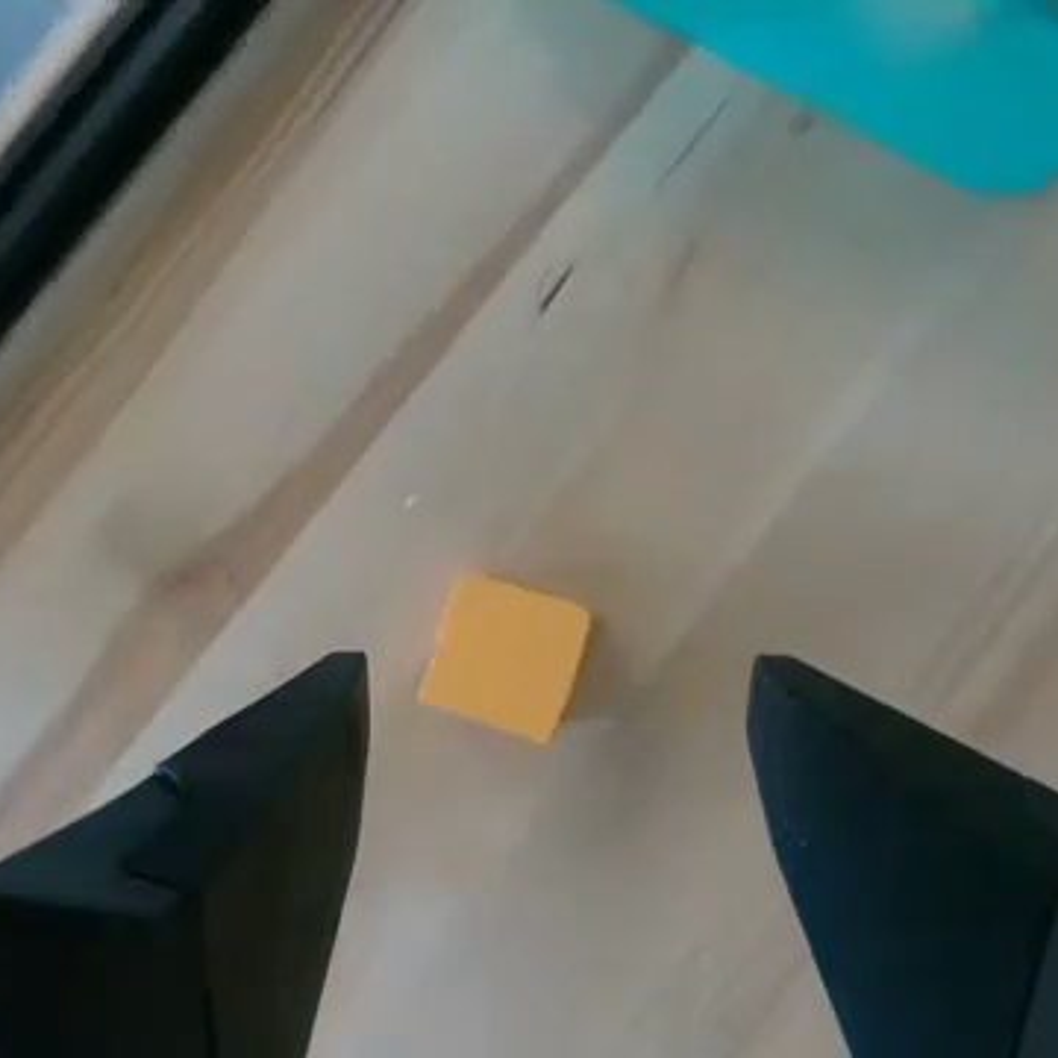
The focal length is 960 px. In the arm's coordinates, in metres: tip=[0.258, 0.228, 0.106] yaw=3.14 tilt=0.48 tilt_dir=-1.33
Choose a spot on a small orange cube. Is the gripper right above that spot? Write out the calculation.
Small orange cube: pixel (506, 653)
Where the gripper would land: (596, 674)
Offset right in the picture ≈ -0.018 m
Offset up in the picture ≈ 0.006 m
Picture right, in the arm's axes = (cos(yaw), sin(yaw)) = (cos(3.14), sin(3.14)) = (-1.000, 0.002)
Picture up, in the arm's axes = (-sin(yaw), cos(yaw)) = (-0.002, -1.000)
Move = offset right × picture right + offset up × picture up = -0.018 × (-1.000, 0.002) + 0.006 × (-0.002, -1.000) = (0.018, -0.006) m
Target = tip + move = (0.258, 0.228) + (0.018, -0.006) = (0.276, 0.222) m
Distance to move = √(0.018² + (-0.006)²) = 0.019 m
Lined up (within 0.02 m)? 0.019 < 0.02, so yes
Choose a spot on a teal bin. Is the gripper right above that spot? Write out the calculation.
Teal bin: pixel (953, 72)
Where the gripper would land: (596, 674)
Offset right in the picture ≈ 0.074 m
Offset up in the picture ≈ 0.121 m
Picture right, in the arm's axes = (cos(yaw), sin(yaw)) = (cos(3.14), sin(3.14)) = (-1.000, 0.002)
Picture up, in the arm's axes = (-sin(yaw), cos(yaw)) = (-0.002, -1.000)
Move = offset right × picture right + offset up × picture up = 0.074 × (-1.000, 0.002) + 0.121 × (-0.002, -1.000) = (-0.074, -0.121) m
Target = tip + move = (0.258, 0.228) + (-0.074, -0.121) = (0.184, 0.107) m
Distance to move = √((-0.074)² + (-0.121)²) = 0.142 m
Lined up (within 0.02 m)? 0.142 ≥ 0.02, so no
